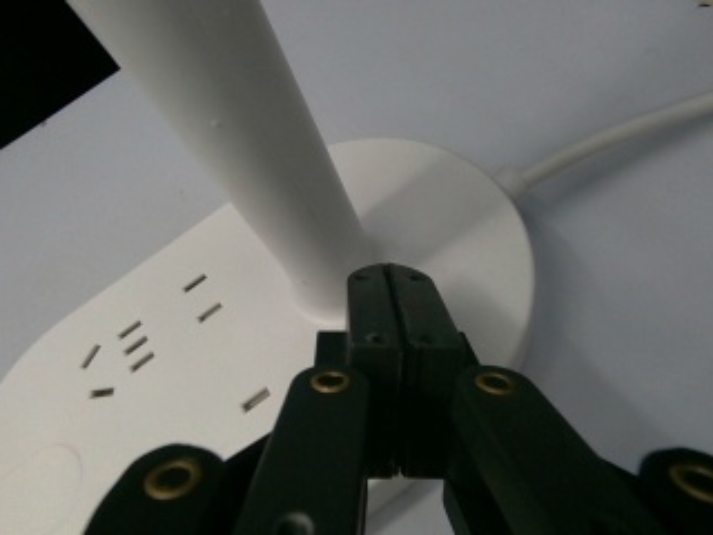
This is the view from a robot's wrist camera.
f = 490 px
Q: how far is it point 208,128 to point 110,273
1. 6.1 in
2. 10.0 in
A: 1. 6.1 in
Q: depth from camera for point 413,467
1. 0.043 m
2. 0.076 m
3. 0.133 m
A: 2. 0.076 m
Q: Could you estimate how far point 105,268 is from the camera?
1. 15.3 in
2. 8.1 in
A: 2. 8.1 in
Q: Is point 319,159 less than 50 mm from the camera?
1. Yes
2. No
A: 2. No
